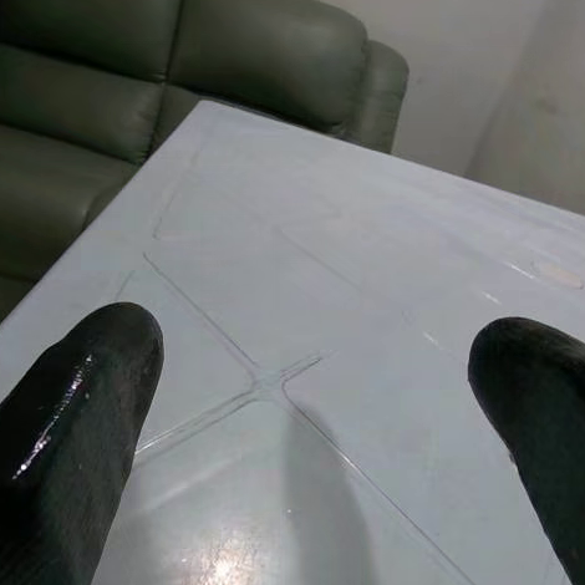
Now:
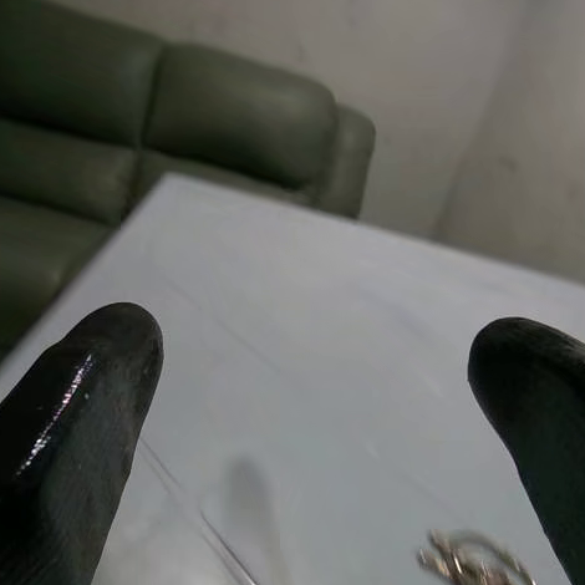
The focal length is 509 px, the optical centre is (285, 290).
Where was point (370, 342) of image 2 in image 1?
[421, 263]
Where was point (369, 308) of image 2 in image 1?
[415, 233]
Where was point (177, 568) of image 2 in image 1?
[257, 447]
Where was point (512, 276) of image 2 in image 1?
[554, 216]
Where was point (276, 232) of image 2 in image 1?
[314, 160]
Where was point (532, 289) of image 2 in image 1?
[575, 228]
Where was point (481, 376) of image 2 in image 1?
on the gripper
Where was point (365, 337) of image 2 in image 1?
[415, 259]
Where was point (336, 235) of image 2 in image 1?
[374, 167]
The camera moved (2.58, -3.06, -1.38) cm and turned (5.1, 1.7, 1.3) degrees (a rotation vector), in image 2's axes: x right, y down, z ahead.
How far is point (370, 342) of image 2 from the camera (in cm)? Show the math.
Match in image 1: (421, 263)
Lens distortion: small
Without the rotation = (421, 263) rotated by (-5.1, -1.7, -1.3) degrees = (405, 305)
Parallax in y = 305 − 342 = -37 px
Pixels from centre = 305 − 290 = 15 px
Depth = (focal length × move down − pixels from centre × move ahead) ÷ parallax = (509 × (-3.06) − 15 × (-1.38)) ÷ (-37) = (-1557.54 − (-20.7)) ÷ (-37) = -1536.84 ÷ (-37) = 41.5 cm
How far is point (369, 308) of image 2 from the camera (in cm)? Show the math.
Match in image 1: (415, 233)
Lens distortion: small
Without the rotation = (415, 233) rotated by (-5.1, -1.7, -1.3) degrees = (397, 276)
Parallax in y = 276 − 308 = -32 px
Pixels from centre = 276 − 290 = -14 px
Depth = (focal length × move down − pixels from centre × move ahead) ÷ parallax = (509 × (-3.06) − (-14) × (-1.38)) ÷ (-32) = (-1557.54 − 19.32) ÷ (-32) = -1576.86 ÷ (-32) = 49.3 cm
